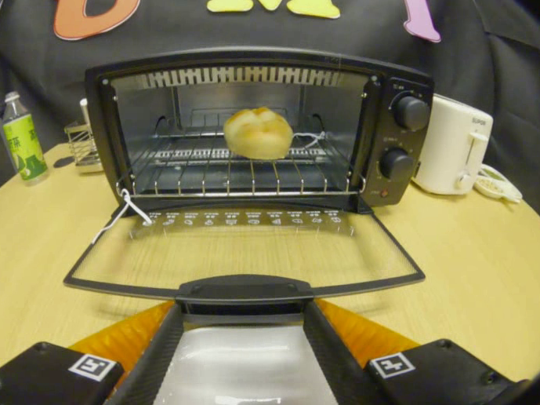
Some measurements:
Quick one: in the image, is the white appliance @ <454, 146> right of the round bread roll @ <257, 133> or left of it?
Right
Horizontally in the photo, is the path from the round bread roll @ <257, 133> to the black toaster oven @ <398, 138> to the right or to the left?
Right
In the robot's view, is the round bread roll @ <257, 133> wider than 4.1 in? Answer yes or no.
No
